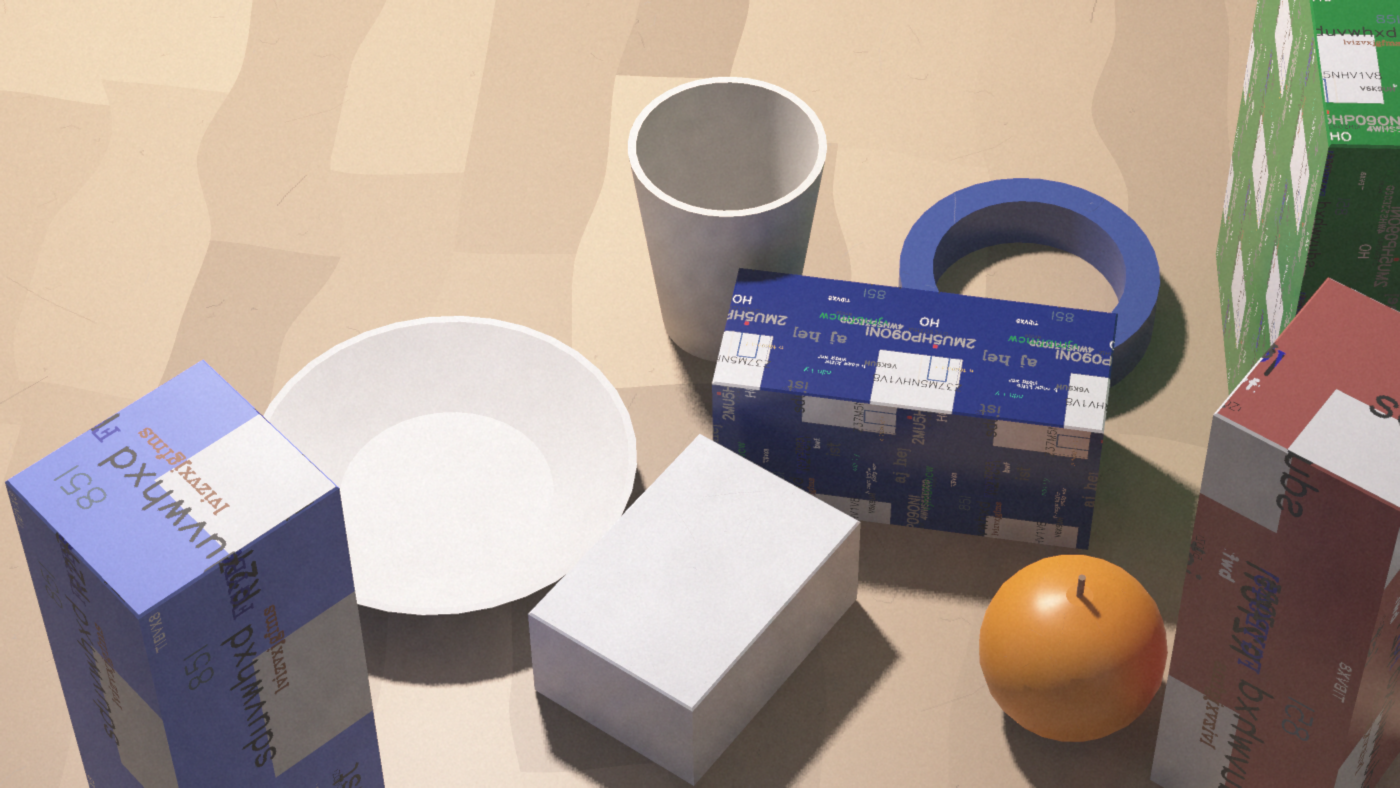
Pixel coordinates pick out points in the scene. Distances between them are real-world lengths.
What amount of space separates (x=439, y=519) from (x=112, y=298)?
182mm

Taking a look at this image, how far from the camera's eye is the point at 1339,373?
96.9 centimetres

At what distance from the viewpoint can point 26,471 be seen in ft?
3.082

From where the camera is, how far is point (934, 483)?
45.74 inches

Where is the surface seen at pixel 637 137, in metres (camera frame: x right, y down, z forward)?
(-0.024, -0.097, 1.191)

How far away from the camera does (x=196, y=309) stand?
1.261 m

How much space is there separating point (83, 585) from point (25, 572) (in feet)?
0.833

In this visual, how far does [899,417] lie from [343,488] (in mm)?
217

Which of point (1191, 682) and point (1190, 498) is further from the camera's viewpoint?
point (1190, 498)

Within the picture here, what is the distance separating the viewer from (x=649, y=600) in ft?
3.623

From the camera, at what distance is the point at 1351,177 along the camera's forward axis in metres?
1.012

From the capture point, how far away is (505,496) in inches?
46.88

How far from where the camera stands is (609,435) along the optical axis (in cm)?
119.0

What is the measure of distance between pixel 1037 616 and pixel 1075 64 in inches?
13.66

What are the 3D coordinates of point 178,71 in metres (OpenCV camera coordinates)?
(-0.224, -0.139, 1.353)

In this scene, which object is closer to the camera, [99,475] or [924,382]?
[99,475]

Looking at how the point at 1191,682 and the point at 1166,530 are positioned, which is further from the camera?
the point at 1166,530
